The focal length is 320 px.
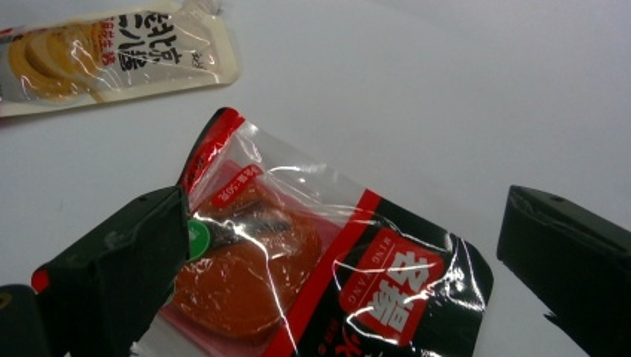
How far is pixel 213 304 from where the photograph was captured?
12.0 centimetres

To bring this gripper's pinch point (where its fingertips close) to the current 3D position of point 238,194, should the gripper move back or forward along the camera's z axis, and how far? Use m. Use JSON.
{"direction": "forward", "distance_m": 0.028}

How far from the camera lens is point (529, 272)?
3.11 inches

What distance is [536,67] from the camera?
226 millimetres

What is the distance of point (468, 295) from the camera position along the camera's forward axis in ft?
0.438

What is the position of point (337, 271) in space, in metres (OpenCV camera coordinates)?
(0.009, 0.038, 0.132)

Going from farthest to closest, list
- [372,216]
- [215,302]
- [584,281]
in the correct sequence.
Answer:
[372,216] > [215,302] > [584,281]

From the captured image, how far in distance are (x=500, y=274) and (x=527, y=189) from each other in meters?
0.081

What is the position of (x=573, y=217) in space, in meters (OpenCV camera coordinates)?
(0.057, 0.009, 0.070)

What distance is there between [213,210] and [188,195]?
18mm

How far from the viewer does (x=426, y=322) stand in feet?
0.418

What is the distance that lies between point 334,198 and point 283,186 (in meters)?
0.025

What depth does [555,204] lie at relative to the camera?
77 millimetres

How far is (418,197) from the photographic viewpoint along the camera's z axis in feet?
0.550

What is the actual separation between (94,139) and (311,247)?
0.142 m

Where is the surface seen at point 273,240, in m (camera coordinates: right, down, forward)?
(-0.017, 0.026, 0.133)

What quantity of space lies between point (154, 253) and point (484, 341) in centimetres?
13.3

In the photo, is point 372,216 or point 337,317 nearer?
point 337,317

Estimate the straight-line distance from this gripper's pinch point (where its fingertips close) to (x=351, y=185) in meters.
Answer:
0.057

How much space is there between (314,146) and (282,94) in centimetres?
4.6

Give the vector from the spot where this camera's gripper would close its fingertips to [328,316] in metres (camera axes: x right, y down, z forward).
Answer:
(-0.004, 0.046, 0.011)

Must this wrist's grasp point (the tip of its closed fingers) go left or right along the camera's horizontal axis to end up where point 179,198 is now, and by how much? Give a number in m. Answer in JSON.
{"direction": "left", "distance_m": 0.044}

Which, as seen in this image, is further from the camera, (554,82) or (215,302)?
(554,82)

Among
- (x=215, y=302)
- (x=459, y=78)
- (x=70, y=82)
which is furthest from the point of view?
(x=459, y=78)

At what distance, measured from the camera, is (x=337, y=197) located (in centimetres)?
15.8

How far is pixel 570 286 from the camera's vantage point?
68 mm

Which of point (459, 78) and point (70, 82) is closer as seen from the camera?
point (70, 82)
